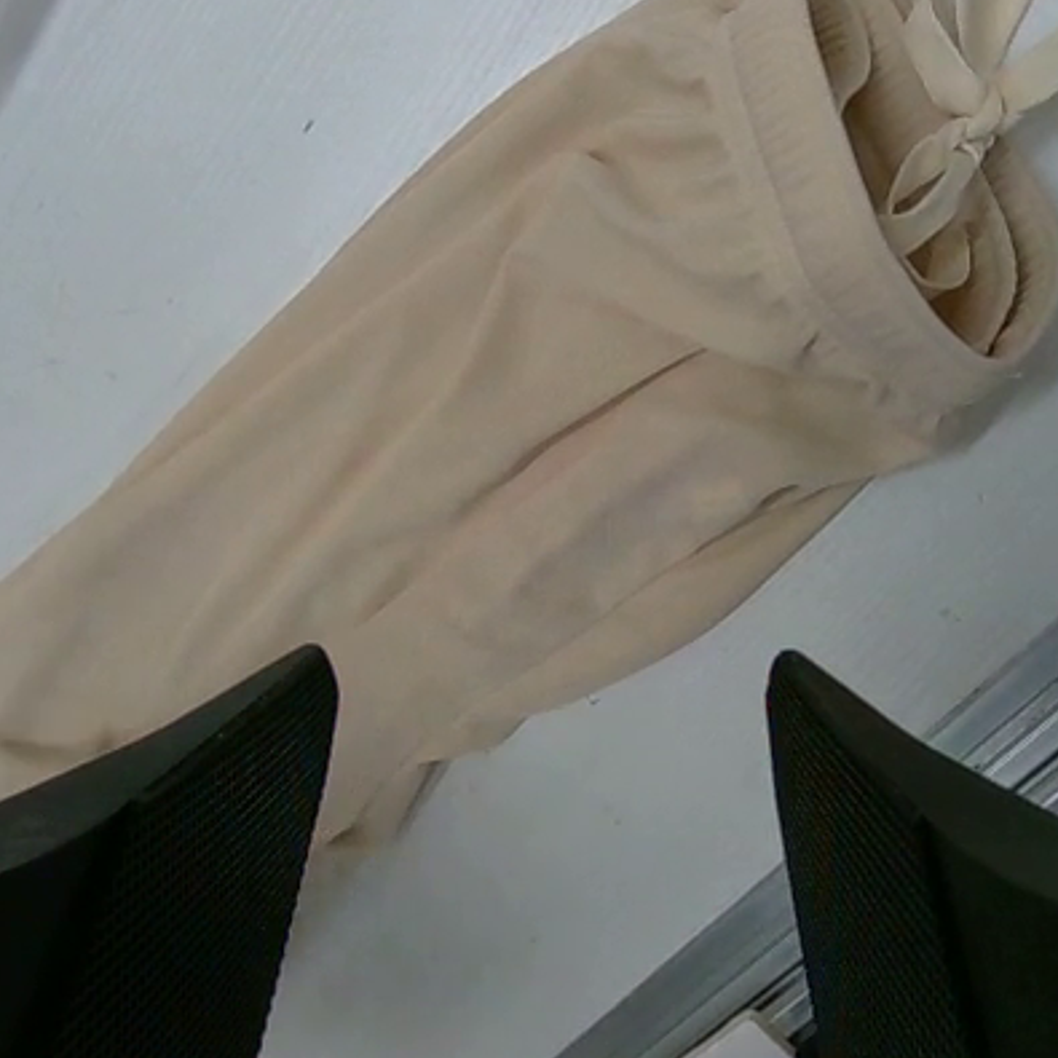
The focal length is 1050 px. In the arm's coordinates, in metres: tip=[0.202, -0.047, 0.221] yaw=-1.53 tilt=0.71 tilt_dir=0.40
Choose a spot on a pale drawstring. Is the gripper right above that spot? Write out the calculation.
Pale drawstring: pixel (968, 6)
Spot straight below the gripper: (752, 463)
Gap right in the image ≈ 0.057 m
Gap up in the image ≈ 0.136 m
Image right, in the arm's axes = (cos(yaw), sin(yaw)) = (cos(-1.53), sin(-1.53)) = (0.041, -0.999)
Image up, in the arm's axes = (-sin(yaw), cos(yaw)) = (0.999, 0.041)
Move = gap right × image right + gap up × image up = 0.057 × (0.041, -0.999) + 0.136 × (0.999, 0.041) = (0.138, -0.051) m
New position = tip + move = (0.202, -0.047) + (0.138, -0.051) = (0.340, -0.098) m
Distance to move = √(0.138² + (-0.051)²) = 0.147 m
Lined up (within 0.02 m)? 0.147 ≥ 0.02, so no
